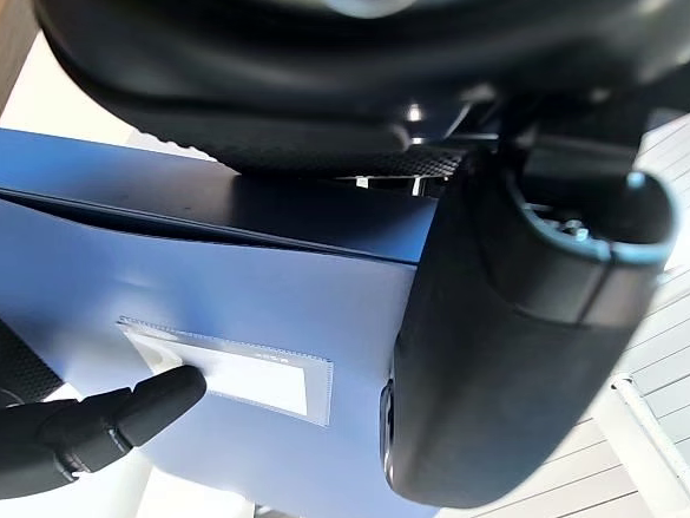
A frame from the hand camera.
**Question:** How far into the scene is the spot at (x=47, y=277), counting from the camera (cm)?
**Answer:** 13.9 cm.

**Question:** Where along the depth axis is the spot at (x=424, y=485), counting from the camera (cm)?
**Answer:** 7.6 cm.

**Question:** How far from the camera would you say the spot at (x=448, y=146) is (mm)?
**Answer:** 61 mm.

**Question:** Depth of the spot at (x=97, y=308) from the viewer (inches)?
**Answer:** 5.7 in.

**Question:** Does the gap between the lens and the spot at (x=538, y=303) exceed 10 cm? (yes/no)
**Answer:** No.

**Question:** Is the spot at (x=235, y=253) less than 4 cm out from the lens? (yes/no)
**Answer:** No.

